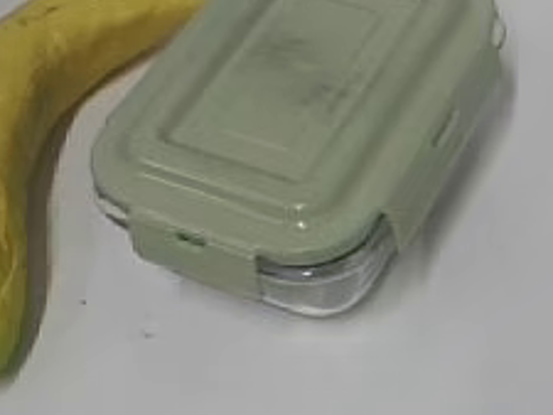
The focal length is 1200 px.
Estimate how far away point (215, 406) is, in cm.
40.7
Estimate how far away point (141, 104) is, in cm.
40.0
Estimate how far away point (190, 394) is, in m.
0.410
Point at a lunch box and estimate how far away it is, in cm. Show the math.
Pixel: (305, 109)
Opposite edges: (174, 40), (440, 192)
Size in the image = √((440 − 174)² + (192 − 40)²) = 306 px
True size ≈ 10.6 cm
Depth = focal length × true size / size in the image = 1200 × 10.6 / 306 = 41.6 cm
